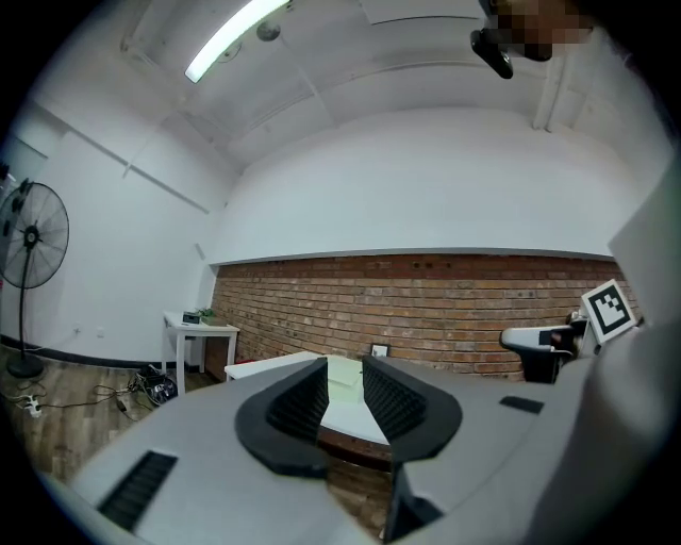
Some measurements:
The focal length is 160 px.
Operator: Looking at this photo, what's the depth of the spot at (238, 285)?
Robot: About 61.6 in from the camera.
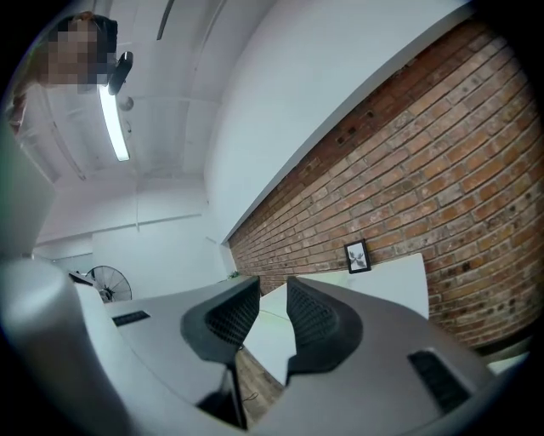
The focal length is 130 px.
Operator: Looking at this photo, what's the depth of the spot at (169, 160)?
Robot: About 79.4 in from the camera.
